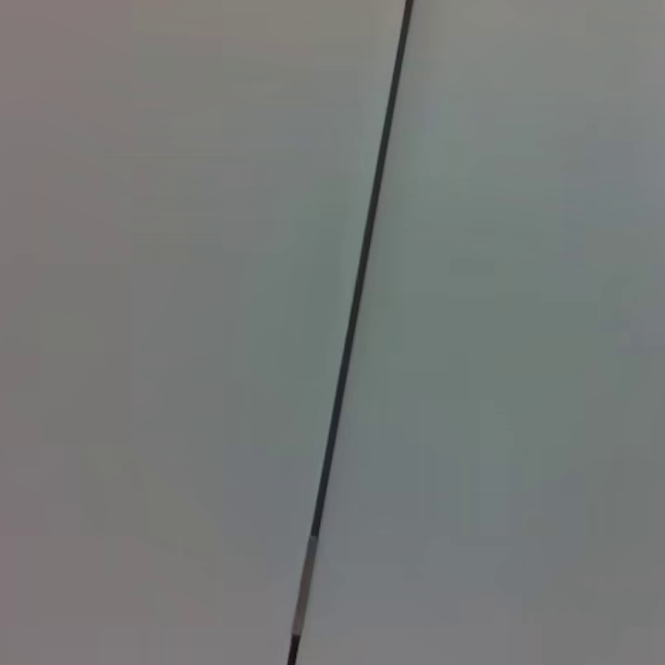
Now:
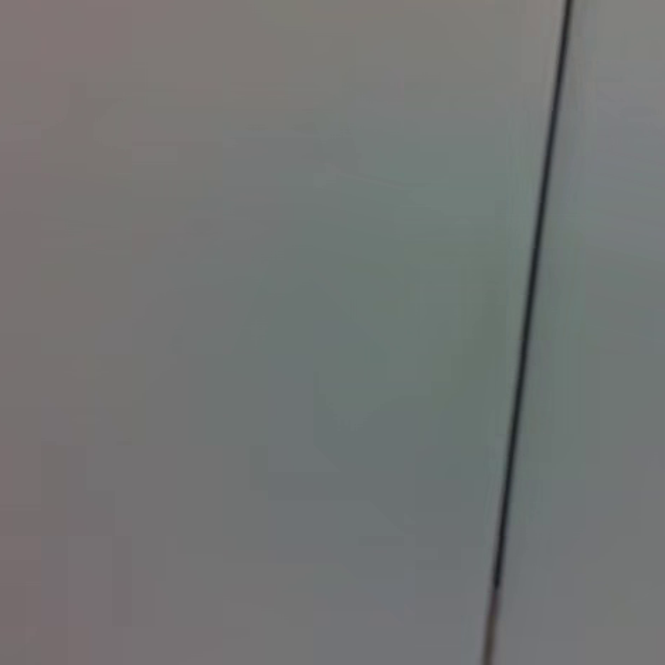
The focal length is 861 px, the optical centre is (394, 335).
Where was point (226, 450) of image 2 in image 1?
[33, 391]
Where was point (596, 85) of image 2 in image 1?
[438, 30]
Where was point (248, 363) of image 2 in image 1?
[60, 300]
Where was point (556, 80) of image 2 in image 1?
[399, 22]
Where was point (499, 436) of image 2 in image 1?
[329, 380]
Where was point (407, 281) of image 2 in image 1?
[236, 220]
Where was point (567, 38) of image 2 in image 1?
out of view
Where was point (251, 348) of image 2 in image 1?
[63, 284]
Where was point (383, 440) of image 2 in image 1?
[206, 383]
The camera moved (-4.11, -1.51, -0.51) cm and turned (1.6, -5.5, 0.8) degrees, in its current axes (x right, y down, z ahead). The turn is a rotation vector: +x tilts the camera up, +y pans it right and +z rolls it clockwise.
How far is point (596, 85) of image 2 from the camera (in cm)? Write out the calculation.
Match in image 1: (438, 30)
Lens distortion: small
With the camera's turn undone = (438, 30) rotated by (-1.6, 5.5, -0.8) degrees = (517, 53)
Disparity in x = 517 − 596 = -79 px
Pixels from centre = 517 − 394 = 123 px
Depth = (focal length × move right − pixels from centre × move ahead) ÷ disparity = (861 × (-4.11) − 123 × (-0.51)) ÷ (-79) = (-3538.71 − (-62.73)) ÷ (-79) = -3475.98 ÷ (-79) = 44.0 cm
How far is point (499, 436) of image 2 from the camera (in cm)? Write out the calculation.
Match in image 1: (329, 380)
Lens distortion: small
With the camera's turn undone = (329, 380) rotated by (-1.6, 5.5, -0.8) degrees = (413, 404)
Disparity in x = 413 − 499 = -86 px
Pixels from centre = 413 − 394 = 19 px
Depth = (focal length × move right − pixels from centre × move ahead) ÷ disparity = (861 × (-4.11) − 19 × (-0.51)) ÷ (-86) = (-3538.71 − (-9.69)) ÷ (-86) = -3529.02 ÷ (-86) = 41.0 cm
